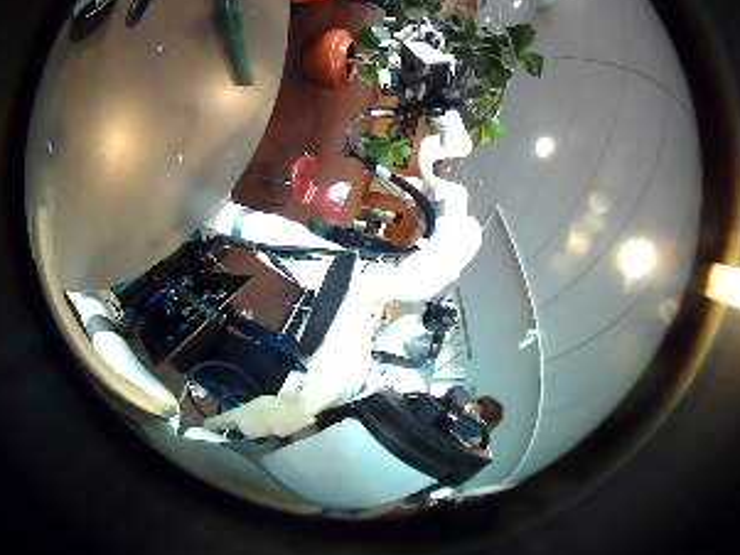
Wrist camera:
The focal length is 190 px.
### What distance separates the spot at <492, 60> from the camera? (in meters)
0.559m

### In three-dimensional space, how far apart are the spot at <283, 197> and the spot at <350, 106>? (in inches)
99.0in

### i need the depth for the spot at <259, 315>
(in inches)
91.7in

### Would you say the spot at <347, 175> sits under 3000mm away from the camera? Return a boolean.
false

